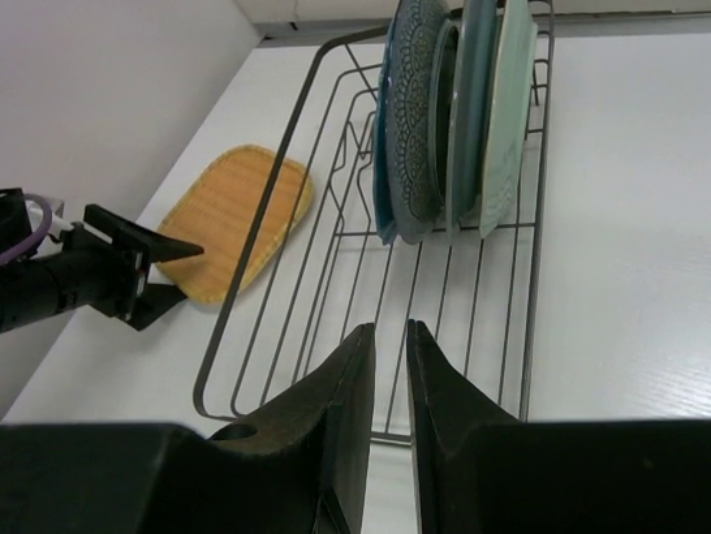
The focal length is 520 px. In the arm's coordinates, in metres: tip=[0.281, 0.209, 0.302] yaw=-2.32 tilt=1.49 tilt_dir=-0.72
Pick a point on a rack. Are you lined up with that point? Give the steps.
Rack: pixel (332, 279)
Spot straight below the gripper: (551, 502)
Error right in the picture ~ -0.184 m
Error up in the picture ~ 0.225 m
Picture right, in the arm's axes = (cos(yaw), sin(yaw)) = (cos(-2.32), sin(-2.32)) = (-0.681, -0.732)
Picture up, in the arm's axes = (-sin(yaw), cos(yaw)) = (0.732, -0.681)
Move = error right * picture right + error up * picture up = -0.184 * (-0.681, -0.732) + 0.225 * (0.732, -0.681) = (0.290, -0.019) m
Goal = tip + move = (0.281, 0.209) + (0.290, -0.019) = (0.571, 0.190) m
Distance to move = sqrt(0.290**2 + (-0.019)**2) = 0.291 m
Lined up (within 0.02 m)? 0.291 >= 0.02, so no
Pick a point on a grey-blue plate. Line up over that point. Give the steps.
Grey-blue plate: pixel (422, 14)
Spot straight below the gripper: (551, 502)
Error right in the picture ~ -0.006 m
Error up in the picture ~ 0.273 m
Picture right, in the arm's axes = (cos(yaw), sin(yaw)) = (cos(-2.32), sin(-2.32)) = (-0.681, -0.732)
Picture up, in the arm's axes = (-sin(yaw), cos(yaw)) = (0.732, -0.681)
Move = error right * picture right + error up * picture up = -0.006 * (-0.681, -0.732) + 0.273 * (0.732, -0.681) = (0.204, -0.182) m
Goal = tip + move = (0.281, 0.209) + (0.204, -0.182) = (0.485, 0.027) m
Distance to move = sqrt(0.204**2 + (-0.182)**2) = 0.273 m
Lined up before moving (within 0.02 m)? 0.273 >= 0.02, so no
